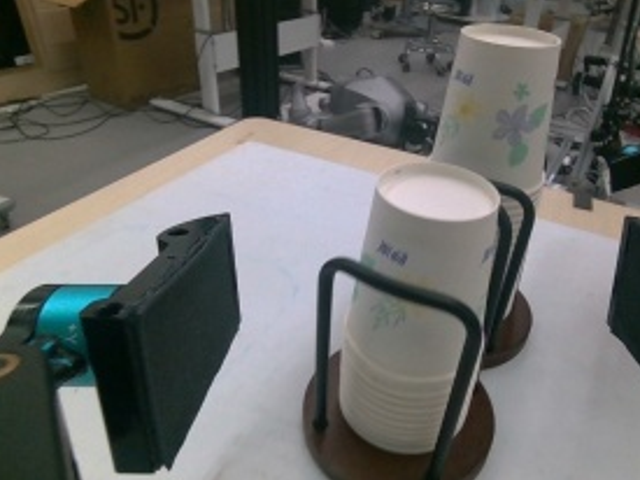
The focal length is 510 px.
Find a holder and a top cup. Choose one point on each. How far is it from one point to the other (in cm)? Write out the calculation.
Holder: at (394, 478), depth ≈ 24.8 cm
Top cup: at (489, 140), depth ≈ 26.9 cm
Gap across the image ≈ 17.8 cm
Depth gap = 26.9 - 24.8 = 2.1 cm
Straight-line distance = √(gap across the image² + depth gap²) = √(17.8² + 2.1²) = 17.9 cm
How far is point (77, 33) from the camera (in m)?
2.219
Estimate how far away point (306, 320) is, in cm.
35.3
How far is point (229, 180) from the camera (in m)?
0.517
